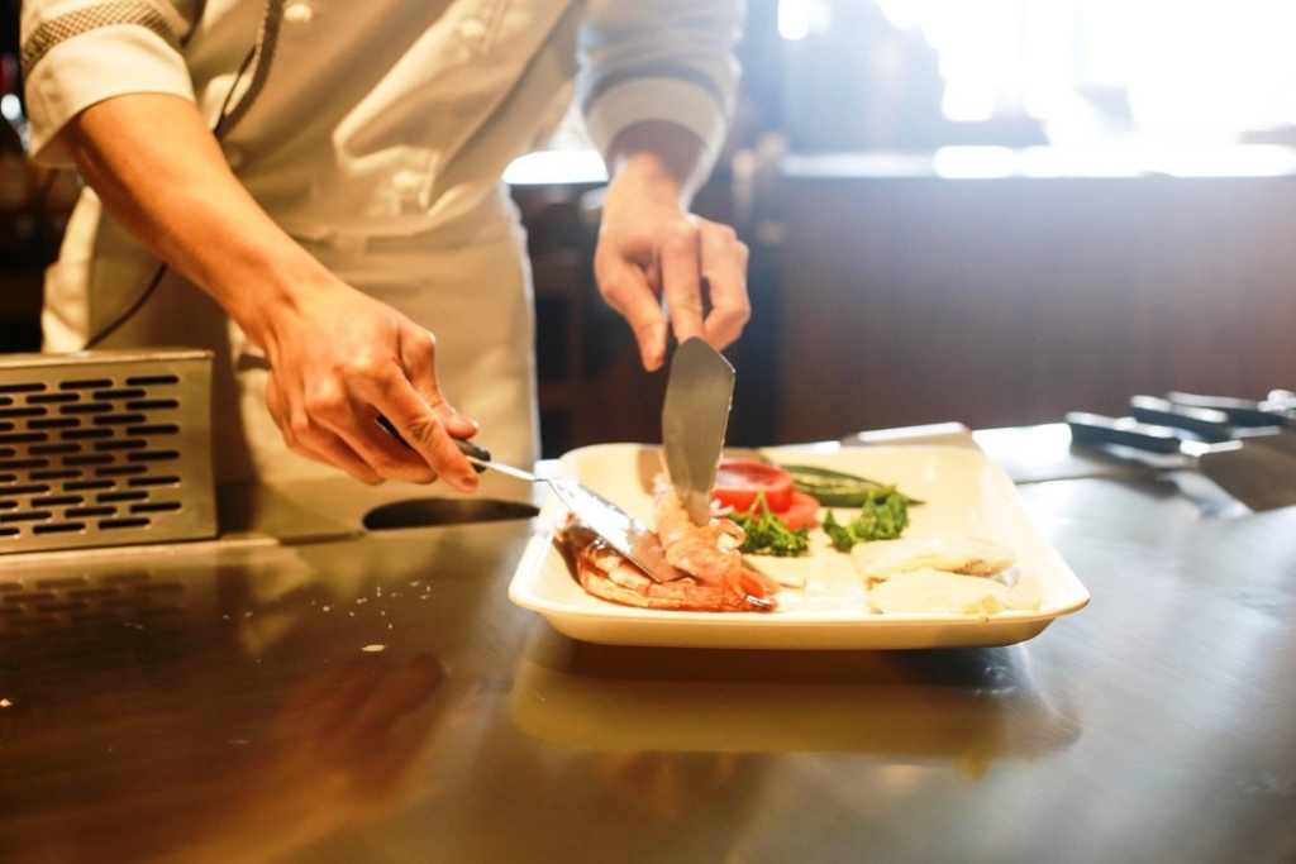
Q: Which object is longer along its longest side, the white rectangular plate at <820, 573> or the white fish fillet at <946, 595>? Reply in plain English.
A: By real-world size, the winner out of the white rectangular plate at <820, 573> and the white fish fillet at <946, 595> is the white rectangular plate.
